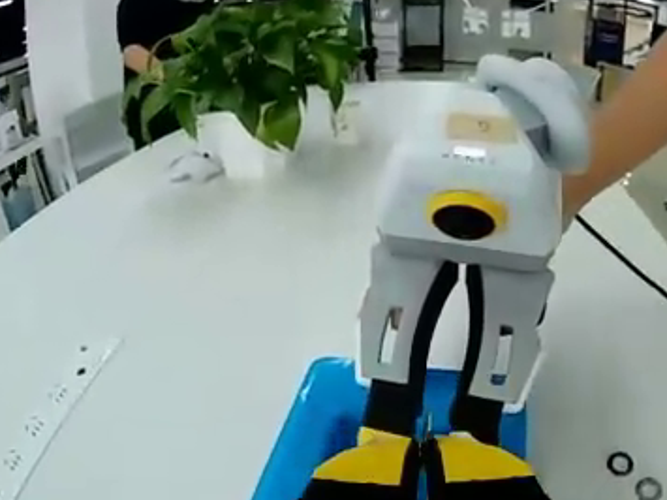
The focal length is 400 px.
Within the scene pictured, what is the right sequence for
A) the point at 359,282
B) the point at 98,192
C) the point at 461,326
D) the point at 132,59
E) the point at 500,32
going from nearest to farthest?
the point at 461,326
the point at 359,282
the point at 98,192
the point at 132,59
the point at 500,32

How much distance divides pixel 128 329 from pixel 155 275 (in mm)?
94

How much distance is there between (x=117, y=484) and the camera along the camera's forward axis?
0.208m

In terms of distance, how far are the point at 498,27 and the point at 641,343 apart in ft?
20.790

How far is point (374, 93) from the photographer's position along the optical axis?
1.393 metres

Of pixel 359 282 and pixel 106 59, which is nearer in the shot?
pixel 359 282

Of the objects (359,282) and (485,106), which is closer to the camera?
(485,106)

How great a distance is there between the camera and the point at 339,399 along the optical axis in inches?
9.19

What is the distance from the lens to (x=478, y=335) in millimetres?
161

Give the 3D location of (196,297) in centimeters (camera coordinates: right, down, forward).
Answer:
(-14.2, 4.7, 38.7)

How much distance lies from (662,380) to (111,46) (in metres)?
2.907

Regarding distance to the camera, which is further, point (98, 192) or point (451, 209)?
point (98, 192)

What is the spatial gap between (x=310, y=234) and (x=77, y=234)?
0.439 m

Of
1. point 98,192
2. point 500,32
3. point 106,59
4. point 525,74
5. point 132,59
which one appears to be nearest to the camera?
point 525,74

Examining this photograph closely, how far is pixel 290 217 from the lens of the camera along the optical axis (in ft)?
1.709

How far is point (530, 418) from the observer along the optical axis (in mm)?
218

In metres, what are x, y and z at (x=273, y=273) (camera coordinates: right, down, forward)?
(-0.063, 0.024, 0.408)

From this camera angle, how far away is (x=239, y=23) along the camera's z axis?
1.711 feet

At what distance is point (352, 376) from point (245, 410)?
0.302ft

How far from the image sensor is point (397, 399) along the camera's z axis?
0.158 m

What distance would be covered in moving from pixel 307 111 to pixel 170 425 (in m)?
1.055

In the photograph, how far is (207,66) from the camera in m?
0.512

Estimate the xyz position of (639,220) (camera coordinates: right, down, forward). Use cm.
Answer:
(40.3, -4.2, 41.0)
